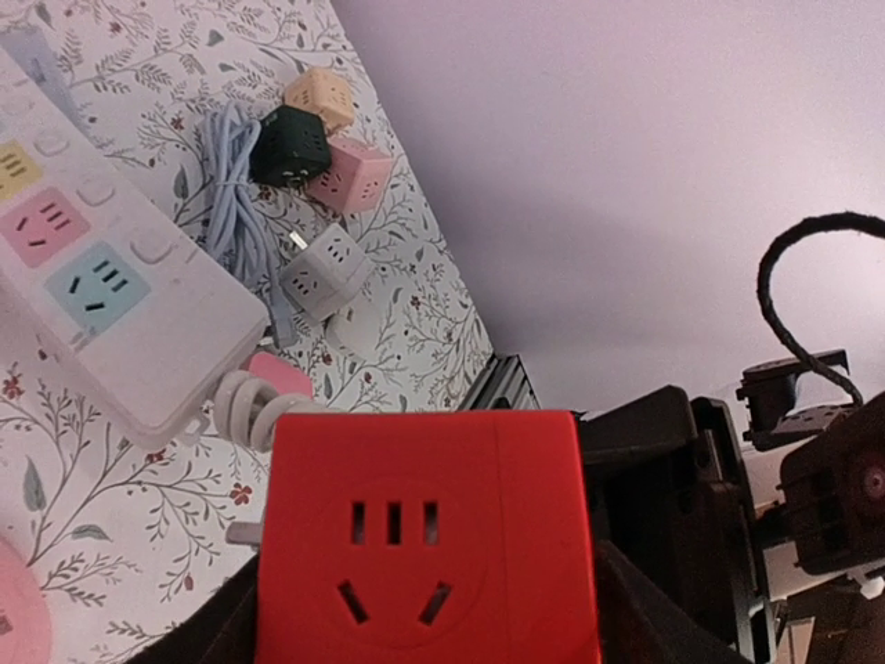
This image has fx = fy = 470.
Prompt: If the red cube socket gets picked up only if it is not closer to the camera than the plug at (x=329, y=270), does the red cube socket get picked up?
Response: no

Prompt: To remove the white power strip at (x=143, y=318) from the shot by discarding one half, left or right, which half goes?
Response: left

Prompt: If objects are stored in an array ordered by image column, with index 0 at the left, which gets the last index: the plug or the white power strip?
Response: the plug

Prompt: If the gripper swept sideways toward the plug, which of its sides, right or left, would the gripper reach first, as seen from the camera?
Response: right

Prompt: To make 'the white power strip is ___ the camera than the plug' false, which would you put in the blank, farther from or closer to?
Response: farther from

